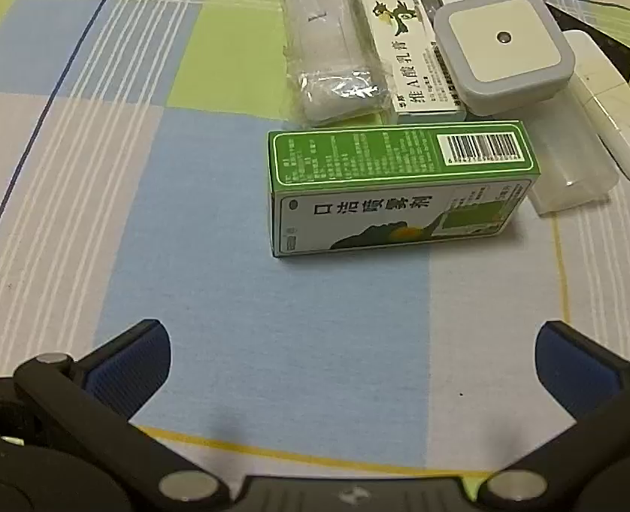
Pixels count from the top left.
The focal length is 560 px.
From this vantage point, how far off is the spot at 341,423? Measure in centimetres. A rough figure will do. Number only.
23
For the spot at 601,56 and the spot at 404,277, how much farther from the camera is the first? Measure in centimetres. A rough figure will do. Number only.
5
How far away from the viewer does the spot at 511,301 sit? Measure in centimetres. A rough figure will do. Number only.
25
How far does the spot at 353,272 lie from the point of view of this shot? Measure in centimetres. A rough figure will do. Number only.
26
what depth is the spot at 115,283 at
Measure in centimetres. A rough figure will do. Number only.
25
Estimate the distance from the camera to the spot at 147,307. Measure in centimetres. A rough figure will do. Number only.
24
